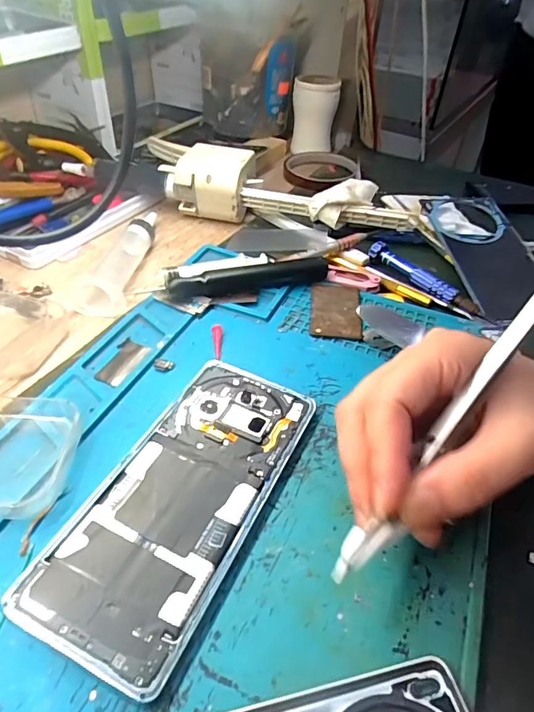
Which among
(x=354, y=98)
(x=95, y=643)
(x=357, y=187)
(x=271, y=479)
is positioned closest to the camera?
(x=95, y=643)

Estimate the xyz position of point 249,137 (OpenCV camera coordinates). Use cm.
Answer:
(-2.1, -26.6, 57.1)

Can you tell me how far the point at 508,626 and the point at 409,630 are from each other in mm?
44

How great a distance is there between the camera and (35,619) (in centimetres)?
18.2

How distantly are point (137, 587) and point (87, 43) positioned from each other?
480 millimetres

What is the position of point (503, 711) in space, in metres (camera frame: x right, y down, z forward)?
(0.088, 0.132, 0.174)

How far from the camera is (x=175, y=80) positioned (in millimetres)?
631

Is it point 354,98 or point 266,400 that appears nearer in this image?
point 266,400

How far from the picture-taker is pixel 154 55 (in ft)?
2.062

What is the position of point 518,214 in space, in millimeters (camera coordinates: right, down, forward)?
(256, -144, 478)

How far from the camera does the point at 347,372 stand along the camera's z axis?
0.989ft

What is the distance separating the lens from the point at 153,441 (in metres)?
0.246

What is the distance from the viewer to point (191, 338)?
31.8 cm

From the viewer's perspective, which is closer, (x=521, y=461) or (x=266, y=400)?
(x=521, y=461)

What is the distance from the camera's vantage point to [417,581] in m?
0.206

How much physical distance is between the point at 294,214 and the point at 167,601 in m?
0.337

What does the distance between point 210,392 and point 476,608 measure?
0.166 meters

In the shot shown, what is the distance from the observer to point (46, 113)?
512mm

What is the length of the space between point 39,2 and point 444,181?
46.1cm

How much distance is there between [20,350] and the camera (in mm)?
281

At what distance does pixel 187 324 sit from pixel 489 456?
0.687 ft

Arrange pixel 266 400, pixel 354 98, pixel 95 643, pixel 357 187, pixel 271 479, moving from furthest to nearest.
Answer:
pixel 354 98 → pixel 357 187 → pixel 266 400 → pixel 271 479 → pixel 95 643

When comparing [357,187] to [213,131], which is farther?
[213,131]
